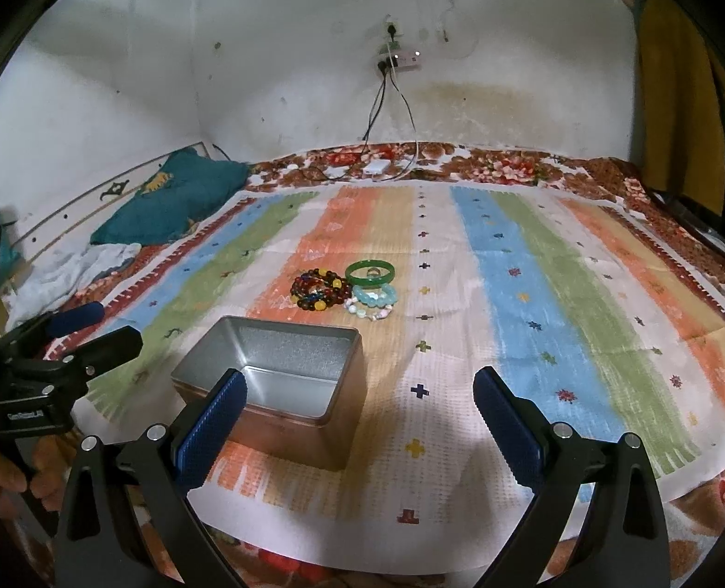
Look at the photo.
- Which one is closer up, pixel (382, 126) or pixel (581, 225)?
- pixel (581, 225)
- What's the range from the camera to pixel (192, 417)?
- 0.070 meters
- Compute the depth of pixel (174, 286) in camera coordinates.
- 0.453 meters
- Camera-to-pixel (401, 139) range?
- 1.033 meters
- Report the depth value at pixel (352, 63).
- 0.858 meters
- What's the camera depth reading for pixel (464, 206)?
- 0.630 meters
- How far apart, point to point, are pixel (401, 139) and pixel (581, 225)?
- 0.780 meters
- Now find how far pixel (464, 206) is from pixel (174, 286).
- 0.654 meters
